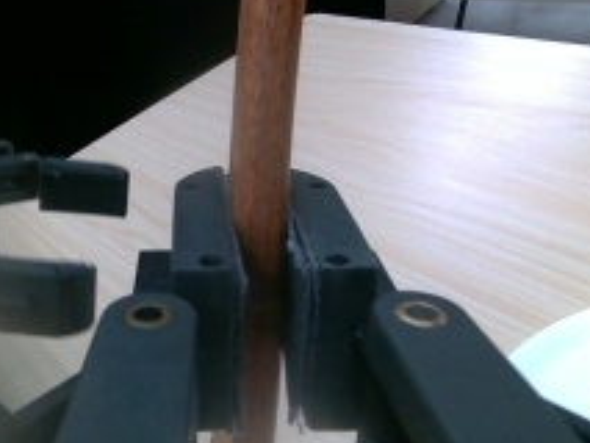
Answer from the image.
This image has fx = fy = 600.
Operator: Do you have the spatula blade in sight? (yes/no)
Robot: No.
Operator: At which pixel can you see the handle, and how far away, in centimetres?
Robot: (275,59), 8.2 cm
